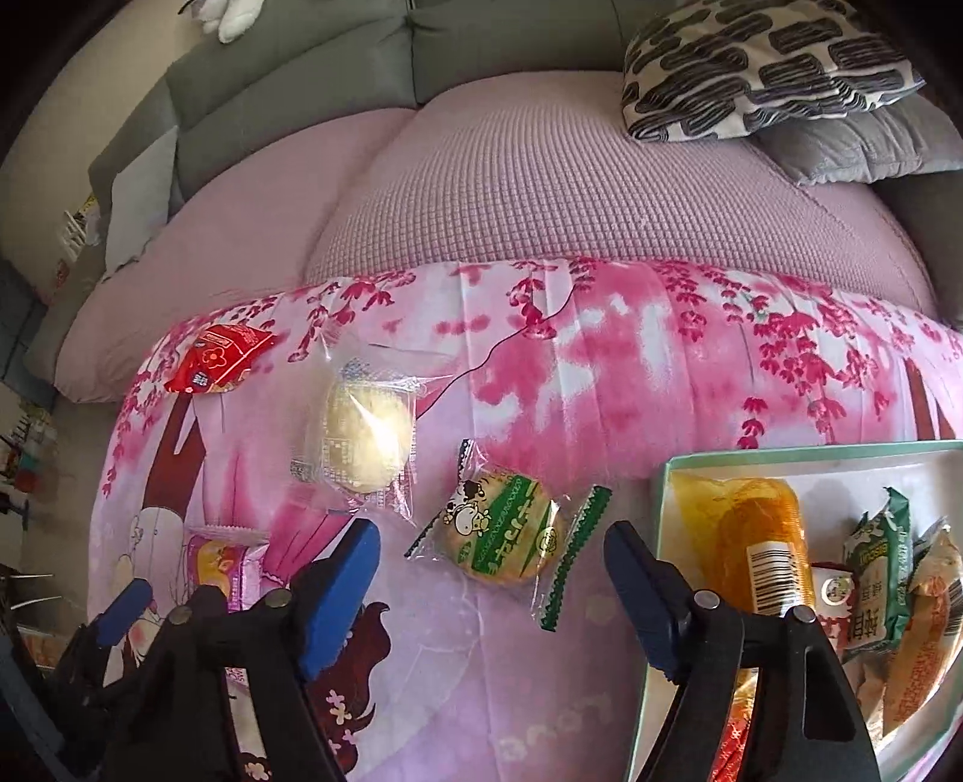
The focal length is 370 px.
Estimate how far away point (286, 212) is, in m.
0.384
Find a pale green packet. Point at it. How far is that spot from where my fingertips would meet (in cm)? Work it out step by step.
Where the fingertips would meet: at (491, 527), depth ≈ 12.9 cm
Pale green packet: at (499, 527), depth ≈ 15.0 cm
Forward = object depth - fingertip depth = 15.0 - 12.9 = 2.1 cm
Right of the fingertips ≈ 0.4 cm
Down from the fingertips ≈ 0.6 cm
Straight-line distance = √(forward² + right² + down²) = √(2.1² + 0.4² + 0.6²) = 2.2 cm
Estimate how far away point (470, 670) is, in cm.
14.4
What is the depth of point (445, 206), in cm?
27.2
